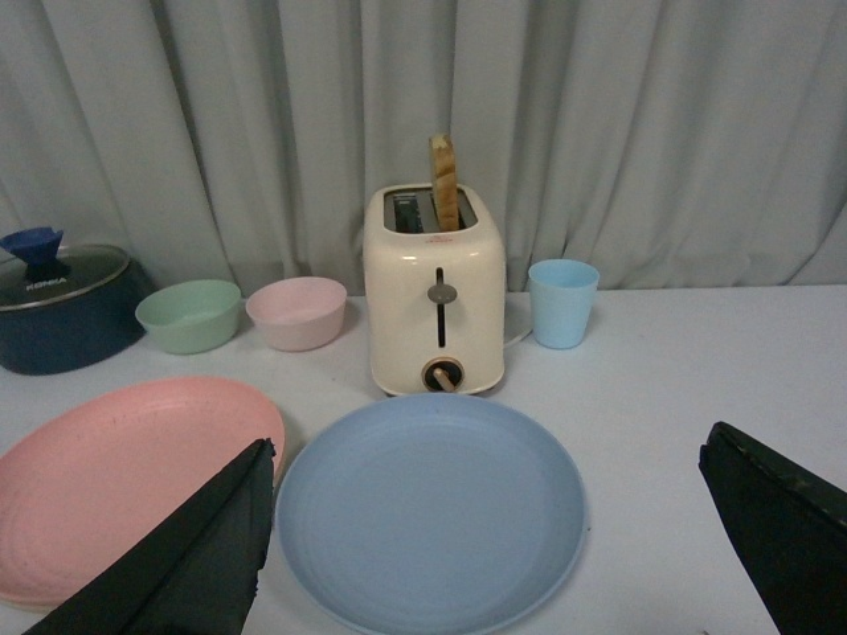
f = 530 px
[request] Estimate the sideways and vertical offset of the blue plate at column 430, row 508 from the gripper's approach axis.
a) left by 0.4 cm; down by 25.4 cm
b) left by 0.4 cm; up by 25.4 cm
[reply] a)
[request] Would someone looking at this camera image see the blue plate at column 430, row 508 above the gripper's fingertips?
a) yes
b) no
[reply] b)
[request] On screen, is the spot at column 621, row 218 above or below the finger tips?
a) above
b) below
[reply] a)
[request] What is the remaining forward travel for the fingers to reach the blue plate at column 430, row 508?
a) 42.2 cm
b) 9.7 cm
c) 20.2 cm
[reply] c)
